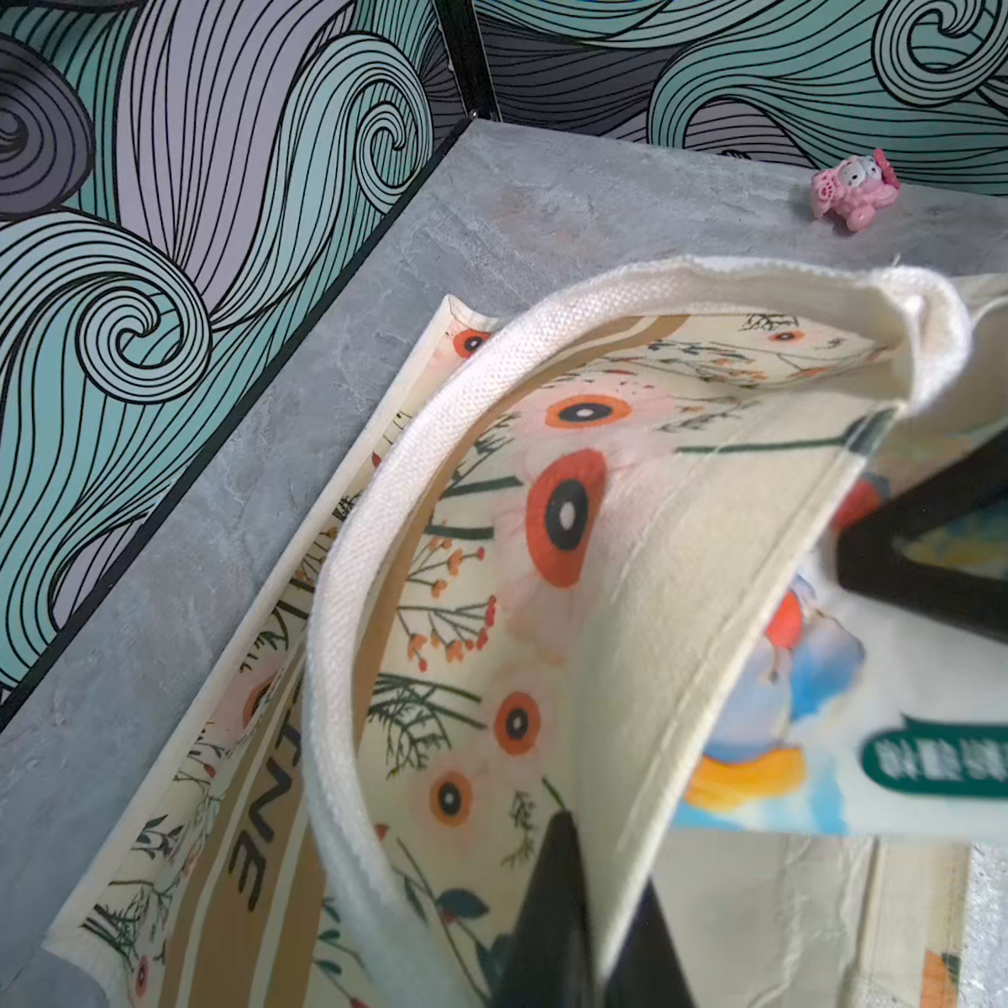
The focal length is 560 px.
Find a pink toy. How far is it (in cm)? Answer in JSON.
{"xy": [856, 186], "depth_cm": 50.3}
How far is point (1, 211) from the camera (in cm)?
38.0
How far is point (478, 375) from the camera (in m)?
0.18
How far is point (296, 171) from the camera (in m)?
0.55
